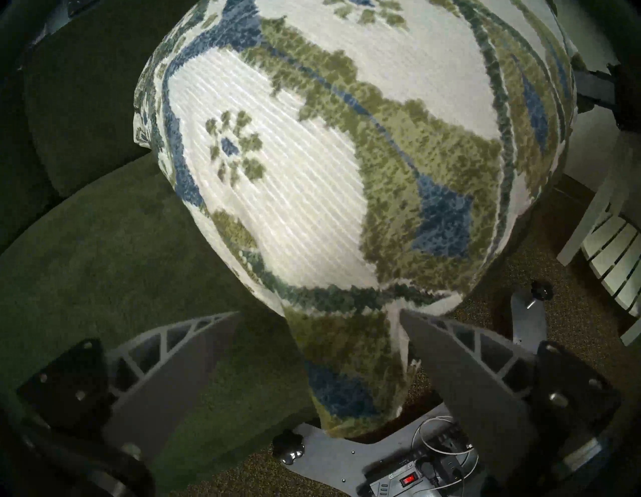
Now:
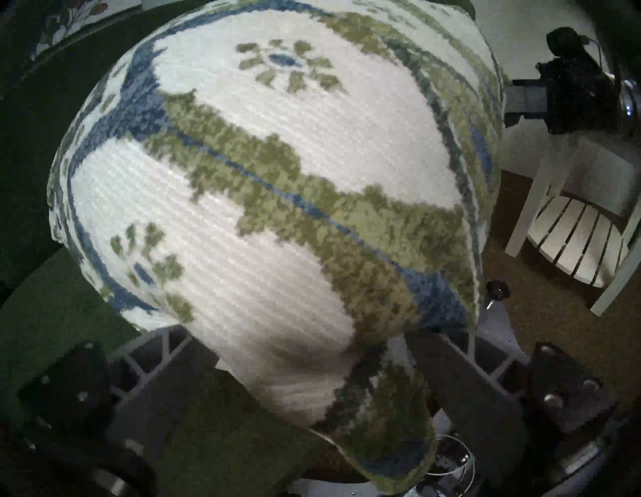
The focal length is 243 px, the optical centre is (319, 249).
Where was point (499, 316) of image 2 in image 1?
[537, 316]
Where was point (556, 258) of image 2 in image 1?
[603, 275]
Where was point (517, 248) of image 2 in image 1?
[569, 257]
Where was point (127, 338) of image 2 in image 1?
[186, 235]
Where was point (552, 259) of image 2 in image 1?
[599, 275]
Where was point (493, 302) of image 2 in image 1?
[535, 301]
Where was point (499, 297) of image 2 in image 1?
[542, 297]
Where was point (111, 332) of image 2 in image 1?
[171, 228]
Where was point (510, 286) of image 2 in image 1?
[554, 293]
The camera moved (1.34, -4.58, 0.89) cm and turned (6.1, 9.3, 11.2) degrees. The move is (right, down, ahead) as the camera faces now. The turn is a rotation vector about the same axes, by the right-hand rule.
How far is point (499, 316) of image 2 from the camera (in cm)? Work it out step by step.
Match in image 1: (537, 316)
Lens distortion: too large to triangulate
Depth by eye: about 60.0 cm
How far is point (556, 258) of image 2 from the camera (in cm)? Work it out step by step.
Match in image 1: (603, 275)
Lens distortion: too large to triangulate
Depth by eye: about 67.6 cm
